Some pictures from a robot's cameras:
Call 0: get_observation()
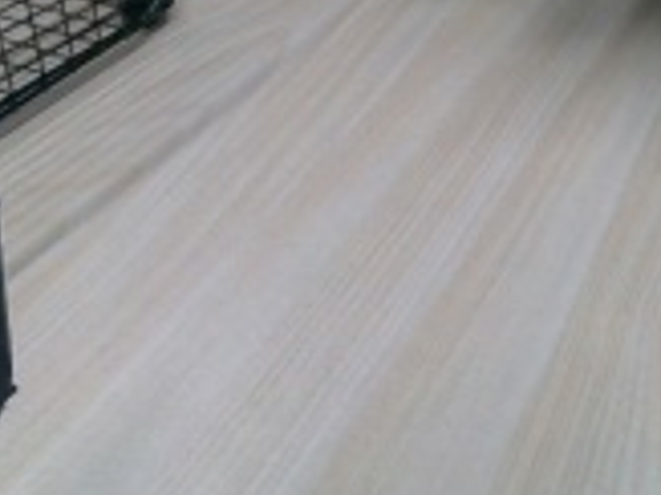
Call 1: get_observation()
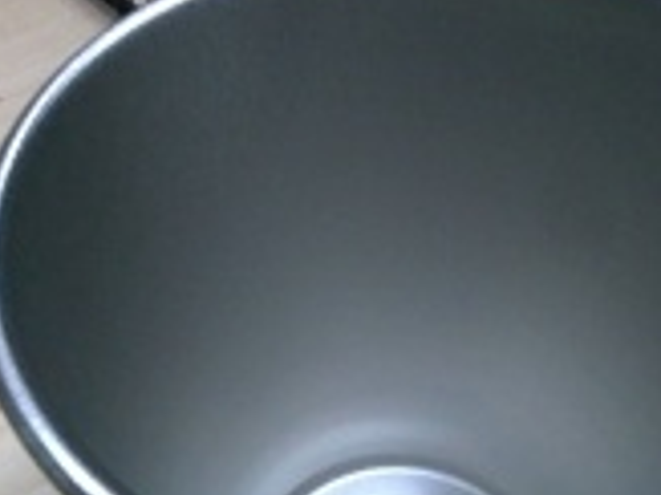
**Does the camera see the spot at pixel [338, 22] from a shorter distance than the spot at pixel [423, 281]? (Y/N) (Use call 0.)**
N.

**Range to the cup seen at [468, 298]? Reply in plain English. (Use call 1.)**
The z-distance from the camera to the cup seen at [468, 298] is 0.132 m.

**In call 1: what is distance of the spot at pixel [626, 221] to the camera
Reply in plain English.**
In camera coordinates, the spot at pixel [626, 221] has a depth of 0.108 m.

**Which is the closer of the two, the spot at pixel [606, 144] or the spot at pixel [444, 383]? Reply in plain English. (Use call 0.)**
Of the spot at pixel [606, 144] and the spot at pixel [444, 383], the one in front from the camera's view is the spot at pixel [444, 383].

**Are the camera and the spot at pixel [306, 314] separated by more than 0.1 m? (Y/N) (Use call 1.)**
Y.

